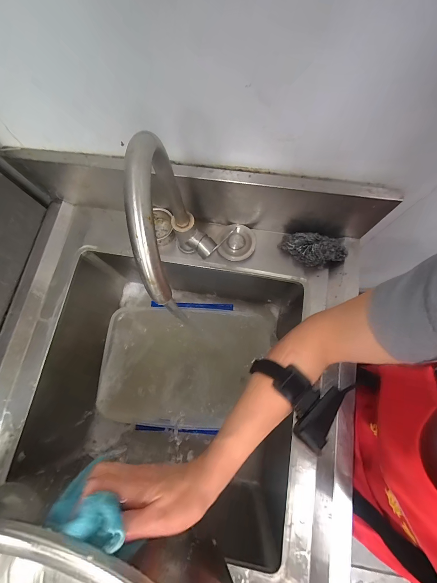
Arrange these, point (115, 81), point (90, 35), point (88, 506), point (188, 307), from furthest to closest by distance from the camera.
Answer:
point (188, 307) → point (115, 81) → point (90, 35) → point (88, 506)

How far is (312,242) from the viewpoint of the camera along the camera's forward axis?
490mm

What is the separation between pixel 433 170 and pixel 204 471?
0.52 m

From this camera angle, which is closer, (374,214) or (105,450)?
(374,214)

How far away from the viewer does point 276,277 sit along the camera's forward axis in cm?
53.2

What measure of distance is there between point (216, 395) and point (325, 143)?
579 mm

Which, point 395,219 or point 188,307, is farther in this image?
point 188,307

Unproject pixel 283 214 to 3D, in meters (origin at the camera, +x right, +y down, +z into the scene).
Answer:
(0.129, -0.152, 0.484)

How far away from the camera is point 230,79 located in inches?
10.62

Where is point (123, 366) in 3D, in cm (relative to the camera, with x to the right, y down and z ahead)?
(-24.4, 19.4, 63.1)

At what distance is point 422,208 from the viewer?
0.45m

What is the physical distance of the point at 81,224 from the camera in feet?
1.83

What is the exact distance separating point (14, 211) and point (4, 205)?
0.02m

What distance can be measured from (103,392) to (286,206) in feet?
1.99

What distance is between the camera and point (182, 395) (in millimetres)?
605

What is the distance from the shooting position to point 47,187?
1.682 feet

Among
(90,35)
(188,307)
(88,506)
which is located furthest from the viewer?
(188,307)

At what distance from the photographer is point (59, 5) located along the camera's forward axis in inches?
11.20

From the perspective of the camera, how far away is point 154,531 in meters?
0.21

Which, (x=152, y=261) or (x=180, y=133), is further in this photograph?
(x=180, y=133)

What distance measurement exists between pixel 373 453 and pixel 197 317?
0.44 m

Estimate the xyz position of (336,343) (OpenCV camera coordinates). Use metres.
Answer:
(0.137, 0.060, 0.283)

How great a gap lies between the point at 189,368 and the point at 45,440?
0.34 metres
